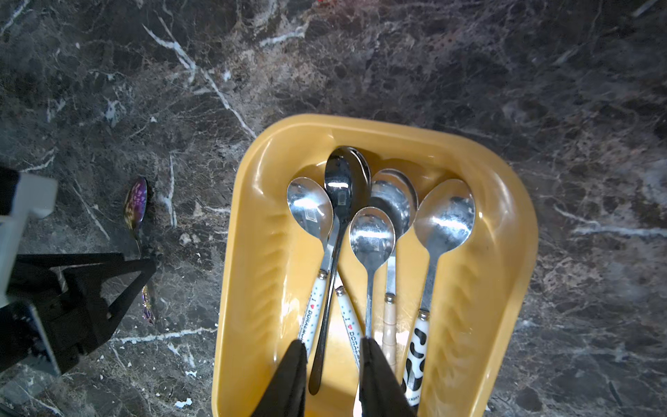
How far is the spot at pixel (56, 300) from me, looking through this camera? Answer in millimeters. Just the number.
175
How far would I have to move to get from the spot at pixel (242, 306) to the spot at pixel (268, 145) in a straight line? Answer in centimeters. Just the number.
11.5
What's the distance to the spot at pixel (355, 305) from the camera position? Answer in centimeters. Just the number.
20.1
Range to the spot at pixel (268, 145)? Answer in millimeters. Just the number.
142
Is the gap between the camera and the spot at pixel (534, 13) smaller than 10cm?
No
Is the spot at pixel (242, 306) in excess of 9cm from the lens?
Yes
